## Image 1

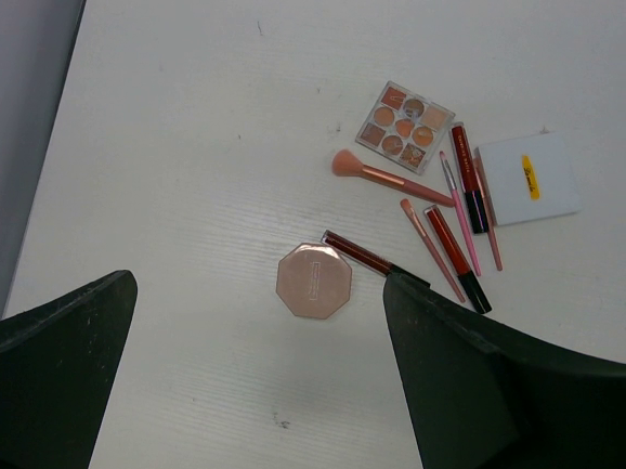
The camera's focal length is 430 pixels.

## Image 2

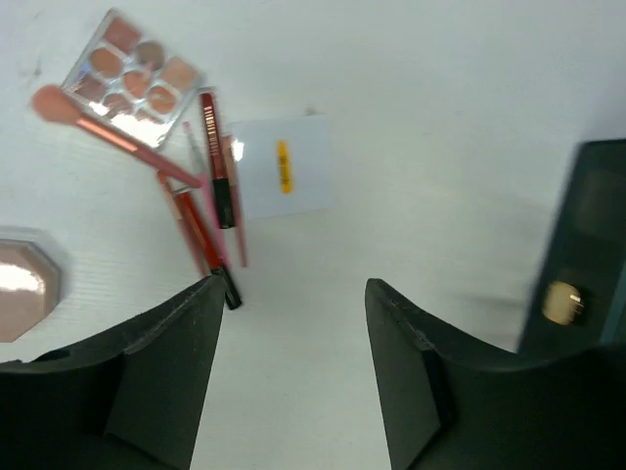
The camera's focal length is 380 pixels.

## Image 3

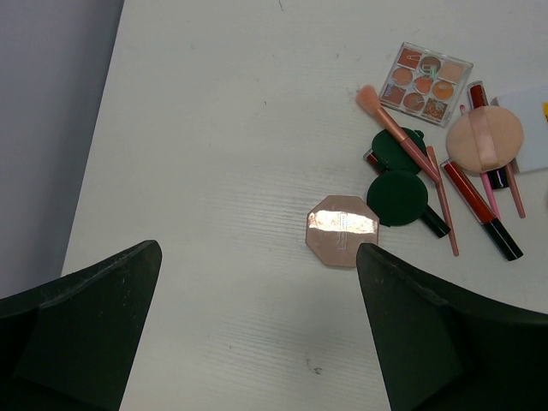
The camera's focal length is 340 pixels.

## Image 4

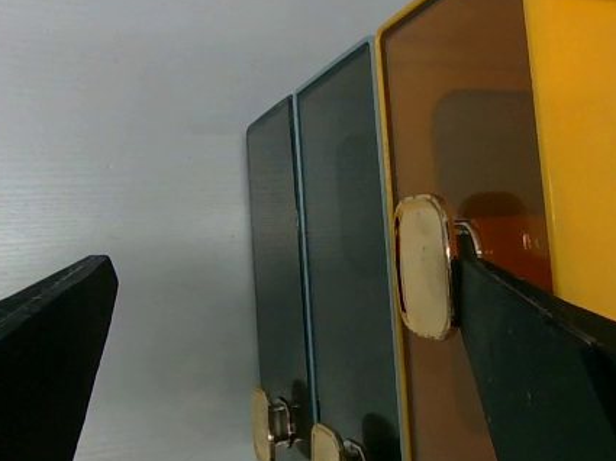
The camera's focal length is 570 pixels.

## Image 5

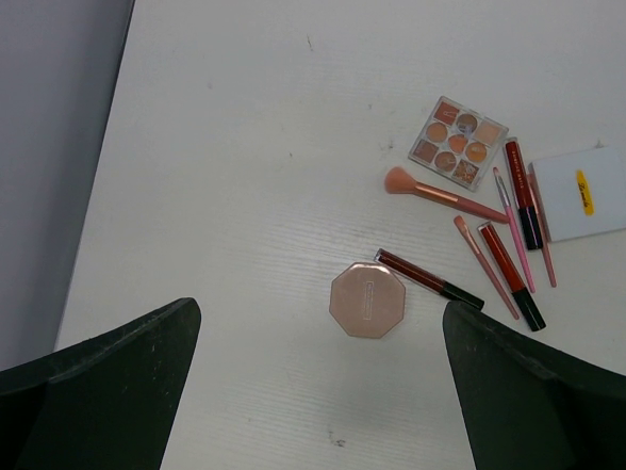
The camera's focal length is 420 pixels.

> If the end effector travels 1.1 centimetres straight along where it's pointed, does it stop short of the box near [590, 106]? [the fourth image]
Yes
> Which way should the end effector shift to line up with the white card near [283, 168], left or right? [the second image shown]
Left
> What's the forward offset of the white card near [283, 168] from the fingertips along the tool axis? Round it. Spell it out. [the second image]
Fifteen centimetres
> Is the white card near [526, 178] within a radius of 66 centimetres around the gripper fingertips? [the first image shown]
Yes
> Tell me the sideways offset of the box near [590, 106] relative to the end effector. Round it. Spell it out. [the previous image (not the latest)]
Right by seven centimetres
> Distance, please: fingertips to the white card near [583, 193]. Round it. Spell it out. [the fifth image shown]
Thirty-two centimetres
